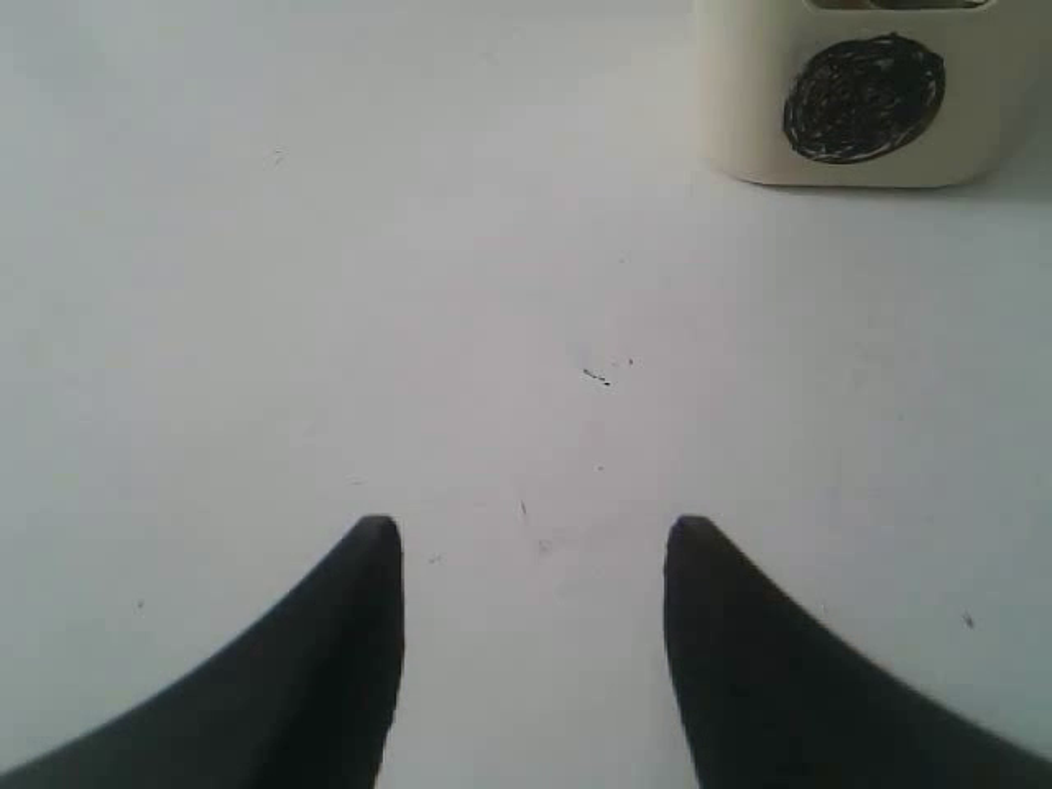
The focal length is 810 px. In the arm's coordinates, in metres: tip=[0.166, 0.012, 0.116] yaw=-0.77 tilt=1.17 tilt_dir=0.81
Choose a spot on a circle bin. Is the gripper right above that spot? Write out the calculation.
Circle bin: at (863, 99)
Spot straight below the gripper: below the picture
Gap right in the picture ≈ 0.150 m
Gap up in the picture ≈ 0.282 m
Picture right, in the arm's axes = (cos(yaw), sin(yaw)) = (cos(-0.77), sin(-0.77)) = (0.718, -0.696)
Picture up, in the arm's axes = (-sin(yaw), cos(yaw)) = (0.696, 0.718)
Move = gap right * picture right + gap up * picture up = 0.150 * (0.718, -0.696) + 0.282 * (0.696, 0.718) = (0.304, 0.098) m
New position = tip + move = (0.166, 0.012) + (0.304, 0.098) = (0.470, 0.110) m
Distance to move = sqrt(0.304^2 + 0.098^2) = 0.319 m
Lined up (within 0.02 m)? 0.319 >= 0.02, so no
